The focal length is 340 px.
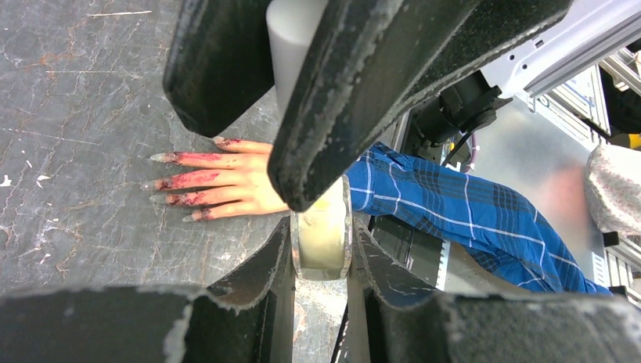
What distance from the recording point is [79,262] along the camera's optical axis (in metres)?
0.30

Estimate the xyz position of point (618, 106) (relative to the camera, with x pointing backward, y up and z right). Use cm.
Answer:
(-109.3, 24.9, 99.2)

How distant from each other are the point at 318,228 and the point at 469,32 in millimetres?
76

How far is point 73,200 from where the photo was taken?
1.040 ft

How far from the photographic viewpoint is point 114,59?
38.3cm

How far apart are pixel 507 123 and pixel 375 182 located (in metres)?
0.43

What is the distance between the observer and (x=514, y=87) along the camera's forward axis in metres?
0.40

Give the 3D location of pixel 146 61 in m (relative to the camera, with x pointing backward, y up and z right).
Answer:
(-0.398, 0.141, -0.203)

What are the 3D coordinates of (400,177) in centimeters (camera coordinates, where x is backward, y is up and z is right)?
(-43.8, 0.5, 10.4)

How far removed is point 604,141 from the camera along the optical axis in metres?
0.85

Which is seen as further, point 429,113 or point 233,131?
point 429,113

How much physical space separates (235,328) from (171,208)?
0.33 meters

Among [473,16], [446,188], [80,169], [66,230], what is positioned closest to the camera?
[473,16]

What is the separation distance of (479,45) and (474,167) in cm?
56.6

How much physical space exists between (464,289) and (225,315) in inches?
19.62

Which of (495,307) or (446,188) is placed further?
(446,188)

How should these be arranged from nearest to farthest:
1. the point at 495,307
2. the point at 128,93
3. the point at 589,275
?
the point at 495,307, the point at 128,93, the point at 589,275

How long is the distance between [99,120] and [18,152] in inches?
2.84

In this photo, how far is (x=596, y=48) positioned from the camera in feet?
2.02

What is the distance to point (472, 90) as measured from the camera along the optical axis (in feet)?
1.42

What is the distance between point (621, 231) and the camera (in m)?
0.64

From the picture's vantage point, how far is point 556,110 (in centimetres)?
79.4
